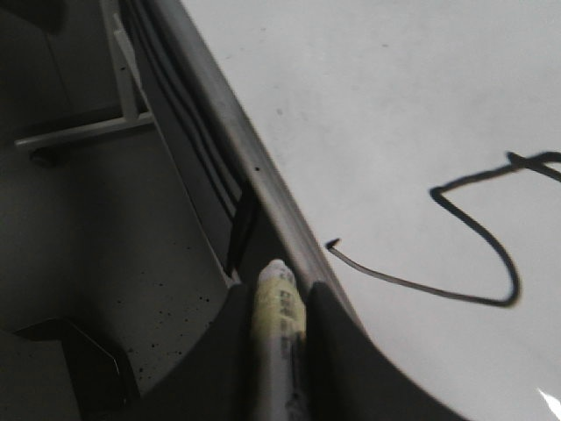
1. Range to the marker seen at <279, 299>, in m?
0.105
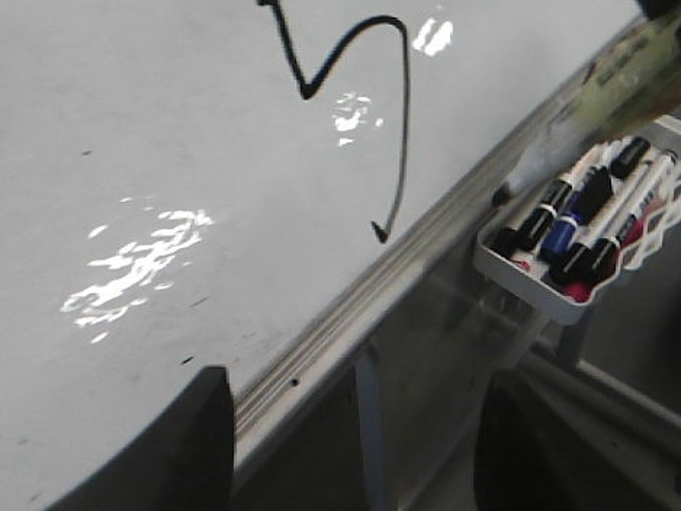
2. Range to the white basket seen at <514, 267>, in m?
0.459
